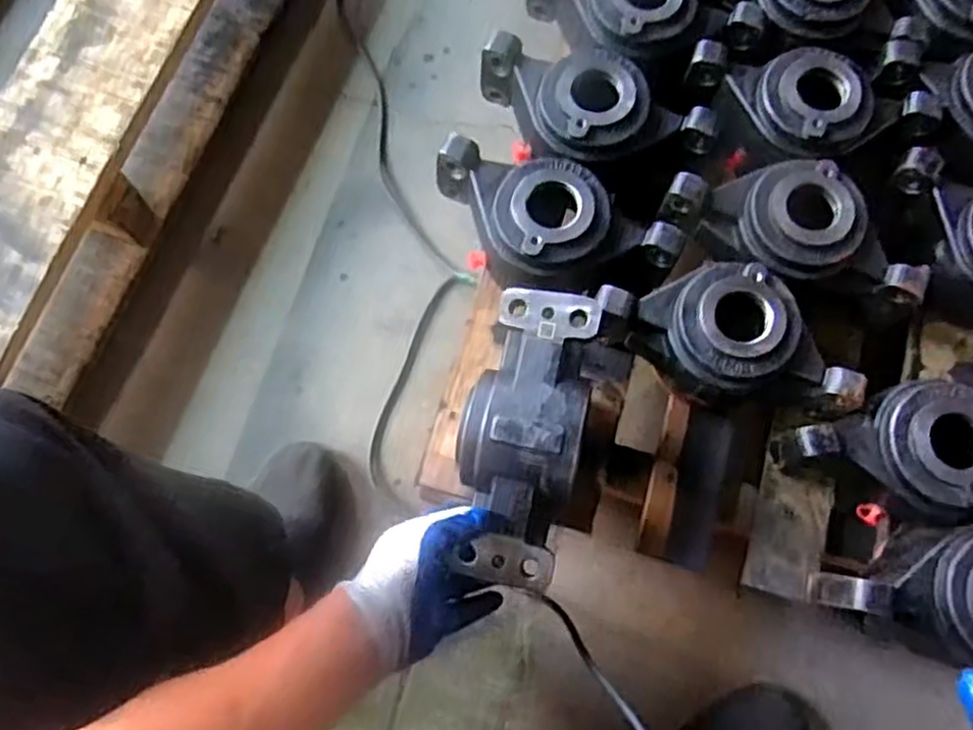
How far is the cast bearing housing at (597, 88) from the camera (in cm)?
68.3
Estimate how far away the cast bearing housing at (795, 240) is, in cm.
64.8
